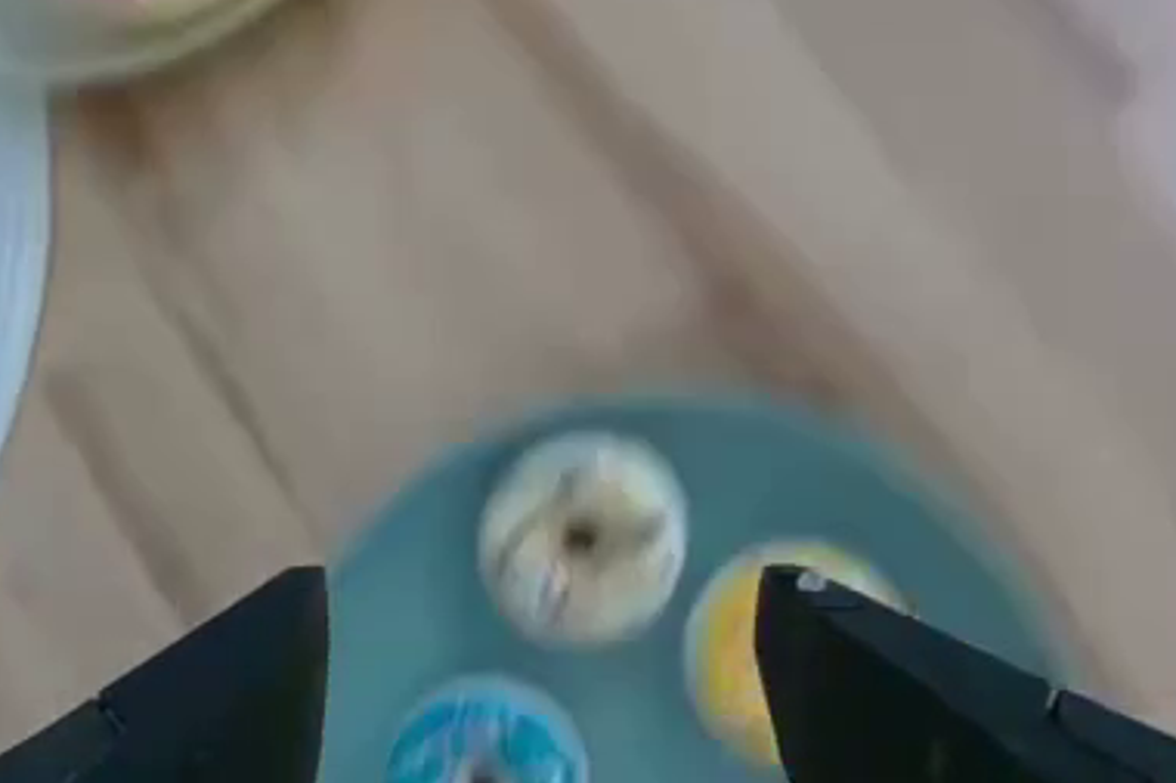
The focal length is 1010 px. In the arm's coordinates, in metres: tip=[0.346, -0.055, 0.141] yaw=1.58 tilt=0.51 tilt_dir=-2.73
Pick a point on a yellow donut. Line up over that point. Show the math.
Yellow donut: pixel (728, 654)
Going straight down, the gripper lands at: (629, 583)
Offset right in the picture ~ 0.022 m
Offset up in the picture ~ -0.016 m
Picture right, in the arm's axes = (cos(yaw), sin(yaw)) = (cos(1.58), sin(1.58)) = (-0.009, 1.000)
Picture up, in the arm's axes = (-sin(yaw), cos(yaw)) = (-1.000, -0.009)
Move = offset right * picture right + offset up * picture up = 0.022 * (-0.009, 1.000) + (-0.016) * (-1.000, -0.009) = (0.016, 0.022) m
Target = tip + move = (0.346, -0.055) + (0.016, 0.022) = (0.362, -0.033) m
Length of the move = sqrt(0.016**2 + 0.022**2) = 0.027 m
Lined up already (within 0.02 m)? 0.027 >= 0.02, so no
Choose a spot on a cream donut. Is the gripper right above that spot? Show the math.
Cream donut: pixel (586, 530)
Going straight down, the gripper lands at: (629, 583)
Offset right in the picture ~ -0.010 m
Offset up in the picture ~ 0.012 m
Picture right, in the arm's axes = (cos(yaw), sin(yaw)) = (cos(1.58), sin(1.58)) = (-0.009, 1.000)
Picture up, in the arm's axes = (-sin(yaw), cos(yaw)) = (-1.000, -0.009)
Move = offset right * picture right + offset up * picture up = -0.010 * (-0.009, 1.000) + 0.012 * (-1.000, -0.009) = (-0.012, -0.010) m
Target = tip + move = (0.346, -0.055) + (-0.012, -0.010) = (0.334, -0.065) m
Length of the move = sqrt((-0.012)**2 + (-0.010)**2) = 0.016 m
Lined up (within 0.02 m)? 0.016 < 0.02, so yes
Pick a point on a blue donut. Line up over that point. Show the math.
Blue donut: pixel (487, 781)
Going straight down, the gripper lands at: (629, 583)
Offset right in the picture ~ -0.033 m
Offset up in the picture ~ -0.047 m
Picture right, in the arm's axes = (cos(yaw), sin(yaw)) = (cos(1.58), sin(1.58)) = (-0.009, 1.000)
Picture up, in the arm's axes = (-sin(yaw), cos(yaw)) = (-1.000, -0.009)
Move = offset right * picture right + offset up * picture up = -0.033 * (-0.009, 1.000) + (-0.047) * (-1.000, -0.009) = (0.047, -0.033) m
Target = tip + move = (0.346, -0.055) + (0.047, -0.033) = (0.393, -0.088) m
Length of the move = sqrt(0.047**2 + (-0.033)**2) = 0.057 m
Lined up already (within 0.02 m)? 0.057 >= 0.02, so no
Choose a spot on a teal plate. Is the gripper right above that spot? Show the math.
Teal plate: pixel (970, 611)
Going straight down, the gripper lands at: (629, 583)
Offset right in the picture ~ 0.076 m
Offset up in the picture ~ -0.006 m
Picture right, in the arm's axes = (cos(yaw), sin(yaw)) = (cos(1.58), sin(1.58)) = (-0.009, 1.000)
Picture up, in the arm's axes = (-sin(yaw), cos(yaw)) = (-1.000, -0.009)
Move = offset right * picture right + offset up * picture up = 0.076 * (-0.009, 1.000) + (-0.006) * (-1.000, -0.009) = (0.005, 0.076) m
Target = tip + move = (0.346, -0.055) + (0.005, 0.076) = (0.351, 0.021) m
Length of the move = sqrt(0.005**2 + 0.076**2) = 0.076 m
Lined up (within 0.02 m)? 0.076 >= 0.02, so no
